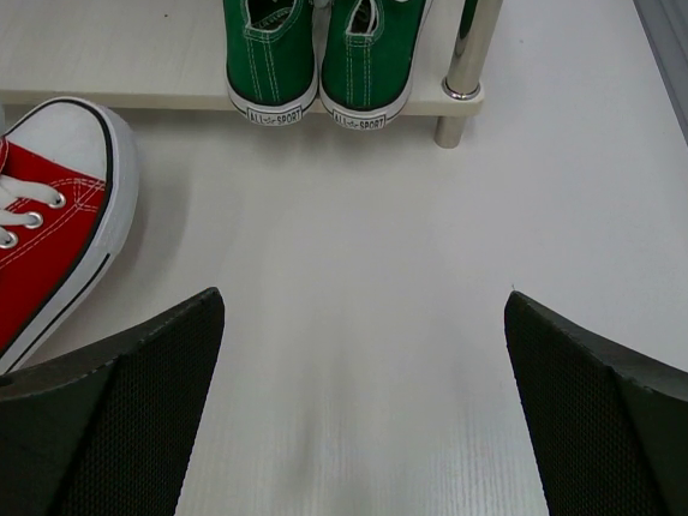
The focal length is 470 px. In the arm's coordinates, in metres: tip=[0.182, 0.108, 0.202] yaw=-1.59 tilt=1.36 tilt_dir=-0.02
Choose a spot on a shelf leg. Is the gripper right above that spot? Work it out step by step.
Shelf leg: pixel (480, 25)
Spot straight below the gripper: (366, 406)
Offset right in the image: about 0.076 m
Offset up in the image: about 0.226 m
Image right, in the arm's axes = (cos(yaw), sin(yaw)) = (cos(-1.59), sin(-1.59)) = (-0.019, -1.000)
Image up, in the arm's axes = (-sin(yaw), cos(yaw)) = (1.000, -0.019)
Move = offset right * image right + offset up * image up = 0.076 * (-0.019, -1.000) + 0.226 * (1.000, -0.019) = (0.225, -0.080) m
New position = tip + move = (0.182, 0.108) + (0.225, -0.080) = (0.407, 0.028) m
Length of the move = sqrt(0.225^2 + (-0.080)^2) = 0.239 m
Lined up (within 0.02 m)? 0.239 >= 0.02, so no
